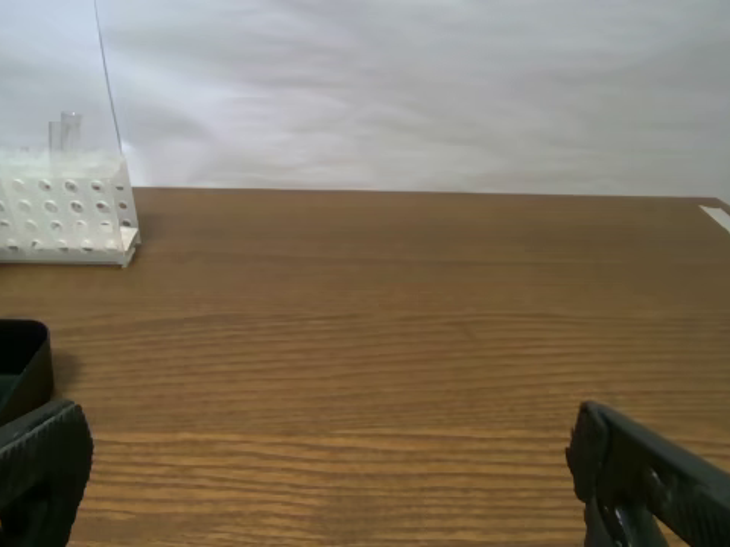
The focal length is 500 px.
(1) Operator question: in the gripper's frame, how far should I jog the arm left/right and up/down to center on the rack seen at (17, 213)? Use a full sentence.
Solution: The gripper should go 0.278 m to the left and 0.082 m down.
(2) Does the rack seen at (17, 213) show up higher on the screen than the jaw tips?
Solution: Yes.
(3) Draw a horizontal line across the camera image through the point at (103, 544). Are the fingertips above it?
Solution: Yes.
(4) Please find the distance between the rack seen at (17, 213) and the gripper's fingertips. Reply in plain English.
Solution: Straight-line range from the fingertips to the rack seen at (17, 213): 0.439 m.
